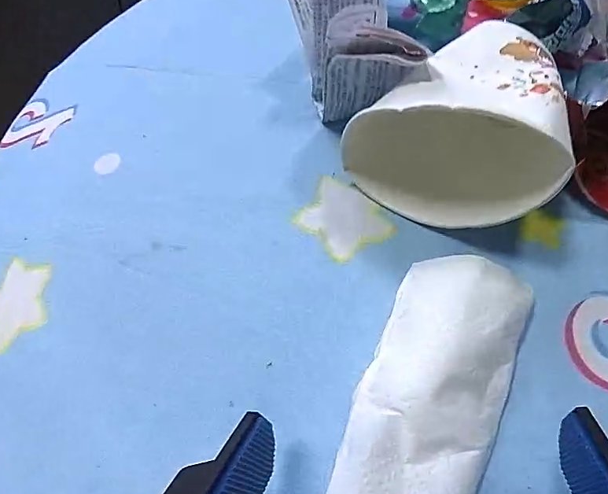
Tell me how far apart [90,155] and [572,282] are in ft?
0.708

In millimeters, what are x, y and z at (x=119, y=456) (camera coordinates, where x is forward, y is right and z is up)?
(132, -60, -61)

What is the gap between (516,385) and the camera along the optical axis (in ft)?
0.456

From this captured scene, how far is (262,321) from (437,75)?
0.110 m

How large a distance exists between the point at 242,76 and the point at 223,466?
19.7 centimetres

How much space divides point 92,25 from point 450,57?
0.656 metres

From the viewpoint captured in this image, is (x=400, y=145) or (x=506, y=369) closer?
(x=506, y=369)

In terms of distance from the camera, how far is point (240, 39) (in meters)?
0.261

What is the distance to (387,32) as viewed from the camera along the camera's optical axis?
161mm

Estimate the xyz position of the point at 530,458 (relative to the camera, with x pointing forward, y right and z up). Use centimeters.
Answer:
(12.4, 6.7, -6.4)

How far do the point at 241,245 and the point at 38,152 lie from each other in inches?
5.13

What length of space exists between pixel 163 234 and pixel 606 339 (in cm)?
16.9

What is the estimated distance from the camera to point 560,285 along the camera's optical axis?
0.523 ft

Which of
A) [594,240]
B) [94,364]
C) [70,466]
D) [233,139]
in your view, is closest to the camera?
[70,466]

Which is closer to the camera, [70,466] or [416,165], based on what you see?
[70,466]

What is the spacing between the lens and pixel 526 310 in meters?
0.145

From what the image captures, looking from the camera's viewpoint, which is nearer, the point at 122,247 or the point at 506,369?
the point at 506,369

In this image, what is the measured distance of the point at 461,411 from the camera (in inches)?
4.64

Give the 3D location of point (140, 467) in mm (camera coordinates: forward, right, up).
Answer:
(130, -53, -63)

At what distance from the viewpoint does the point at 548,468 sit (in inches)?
4.78

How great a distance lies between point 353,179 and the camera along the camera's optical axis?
0.187 m

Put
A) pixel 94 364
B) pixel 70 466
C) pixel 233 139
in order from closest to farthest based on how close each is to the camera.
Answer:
pixel 70 466
pixel 94 364
pixel 233 139

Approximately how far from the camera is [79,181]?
0.660 ft
